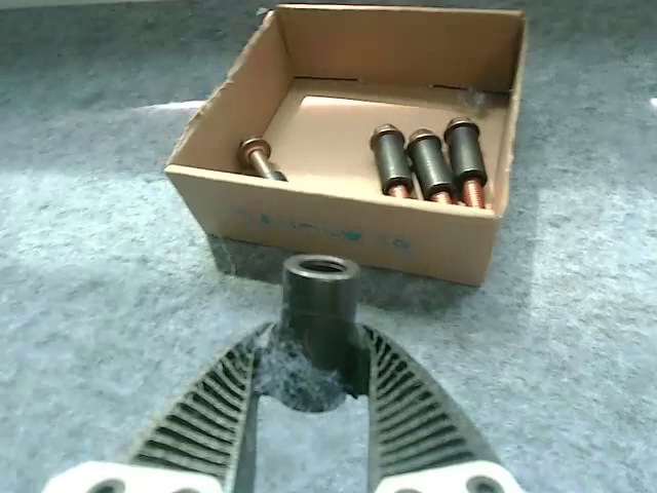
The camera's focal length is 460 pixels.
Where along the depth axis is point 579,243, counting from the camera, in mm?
226 mm
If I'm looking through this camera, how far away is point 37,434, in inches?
8.0 in
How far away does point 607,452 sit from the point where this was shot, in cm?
17.2 cm
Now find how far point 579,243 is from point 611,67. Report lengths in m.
0.151 m
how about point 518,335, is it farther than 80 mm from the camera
yes
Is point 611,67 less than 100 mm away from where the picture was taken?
no
